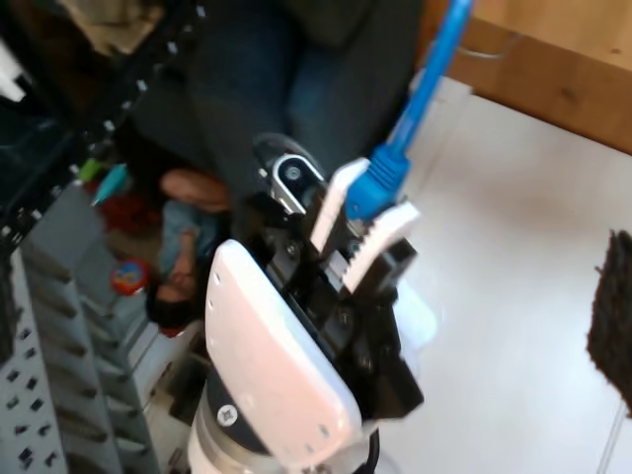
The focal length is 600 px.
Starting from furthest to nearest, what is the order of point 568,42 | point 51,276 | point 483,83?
1. point 51,276
2. point 483,83
3. point 568,42

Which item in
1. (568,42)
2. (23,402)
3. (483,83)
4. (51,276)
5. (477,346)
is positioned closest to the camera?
(568,42)

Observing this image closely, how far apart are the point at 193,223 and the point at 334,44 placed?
1.484 meters

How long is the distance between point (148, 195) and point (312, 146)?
2.203 meters

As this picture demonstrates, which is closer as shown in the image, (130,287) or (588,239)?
(588,239)

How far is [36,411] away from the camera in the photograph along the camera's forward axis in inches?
122.26

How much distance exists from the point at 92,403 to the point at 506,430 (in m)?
3.009

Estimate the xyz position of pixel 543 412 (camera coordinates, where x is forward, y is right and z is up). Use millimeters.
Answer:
(1586, 576, -464)

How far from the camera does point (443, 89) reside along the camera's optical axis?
80.14 inches

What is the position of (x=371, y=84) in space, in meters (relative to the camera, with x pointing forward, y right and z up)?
(1.566, 0.126, 0.391)

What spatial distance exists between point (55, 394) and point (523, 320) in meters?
2.602

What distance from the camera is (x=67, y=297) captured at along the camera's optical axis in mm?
3983

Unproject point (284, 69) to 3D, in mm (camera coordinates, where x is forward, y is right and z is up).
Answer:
(1182, -75, 324)

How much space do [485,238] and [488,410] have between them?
49.7cm

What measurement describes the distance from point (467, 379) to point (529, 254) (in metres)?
0.429

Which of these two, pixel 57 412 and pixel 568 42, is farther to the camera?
pixel 57 412

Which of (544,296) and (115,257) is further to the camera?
(115,257)

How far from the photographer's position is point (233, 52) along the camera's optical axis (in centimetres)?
108.3

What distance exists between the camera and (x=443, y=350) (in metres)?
1.640

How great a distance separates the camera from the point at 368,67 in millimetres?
1475

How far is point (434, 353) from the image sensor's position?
1634mm

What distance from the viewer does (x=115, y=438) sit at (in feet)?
12.920

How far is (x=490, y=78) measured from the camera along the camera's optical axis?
1971 mm
